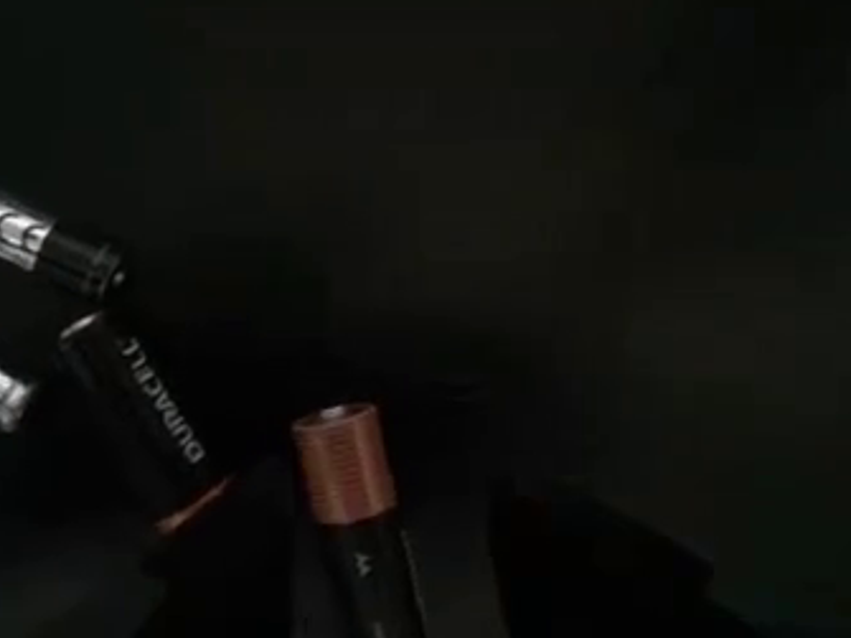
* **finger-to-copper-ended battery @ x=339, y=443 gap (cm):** 1.5
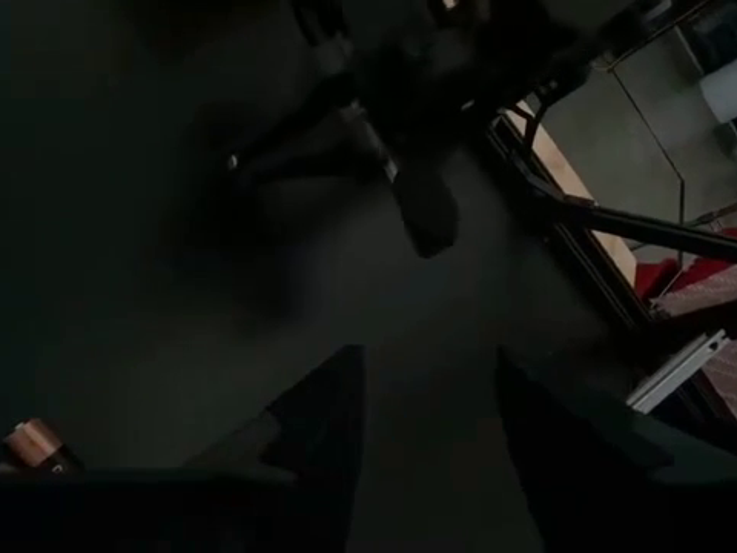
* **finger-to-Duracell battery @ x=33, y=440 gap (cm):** 18.3
